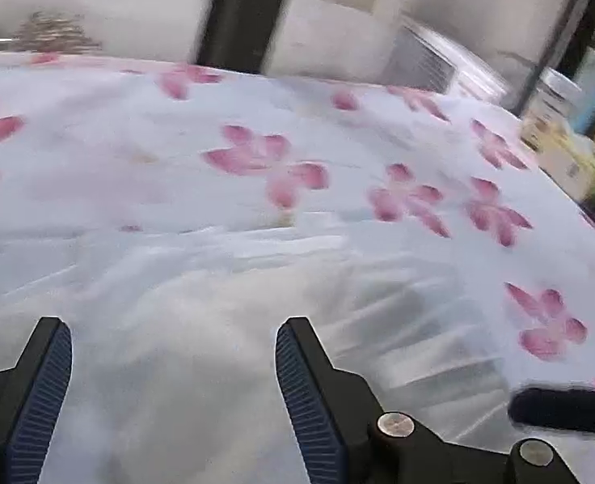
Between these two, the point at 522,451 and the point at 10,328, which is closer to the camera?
the point at 522,451

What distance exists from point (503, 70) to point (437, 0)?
1.703 feet

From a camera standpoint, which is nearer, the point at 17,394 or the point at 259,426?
the point at 17,394

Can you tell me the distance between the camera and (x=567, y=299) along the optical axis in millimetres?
422

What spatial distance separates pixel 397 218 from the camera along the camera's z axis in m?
0.41

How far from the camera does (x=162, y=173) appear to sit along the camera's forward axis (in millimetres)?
341

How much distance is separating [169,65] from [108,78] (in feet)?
0.26

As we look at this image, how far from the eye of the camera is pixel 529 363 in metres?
0.34

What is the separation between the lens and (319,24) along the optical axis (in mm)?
2100

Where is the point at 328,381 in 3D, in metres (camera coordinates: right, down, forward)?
(0.007, 0.028, 0.099)

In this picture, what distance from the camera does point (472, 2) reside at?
83.88 inches

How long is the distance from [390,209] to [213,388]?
238 mm

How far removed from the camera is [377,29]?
2.25m

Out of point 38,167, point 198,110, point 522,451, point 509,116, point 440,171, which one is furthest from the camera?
point 509,116

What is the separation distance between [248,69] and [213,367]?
432 millimetres

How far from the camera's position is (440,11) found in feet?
7.64

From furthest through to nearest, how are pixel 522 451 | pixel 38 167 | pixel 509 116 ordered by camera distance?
1. pixel 509 116
2. pixel 38 167
3. pixel 522 451

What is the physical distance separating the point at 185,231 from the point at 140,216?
0.03 m

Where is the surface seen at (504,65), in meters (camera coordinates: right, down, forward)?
(0.989, -0.759, 2.068)

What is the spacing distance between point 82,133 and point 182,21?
1.69 metres

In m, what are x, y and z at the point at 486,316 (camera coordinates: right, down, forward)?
(0.146, 0.058, 0.361)

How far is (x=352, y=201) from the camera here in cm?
40.5

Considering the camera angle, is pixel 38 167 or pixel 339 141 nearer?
pixel 38 167
